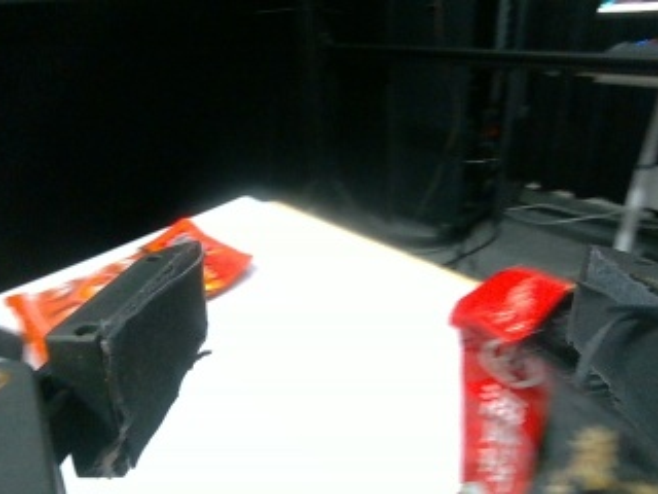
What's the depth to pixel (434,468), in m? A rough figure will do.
0.3 m
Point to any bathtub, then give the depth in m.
not in the image
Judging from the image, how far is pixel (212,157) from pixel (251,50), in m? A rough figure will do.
0.4 m
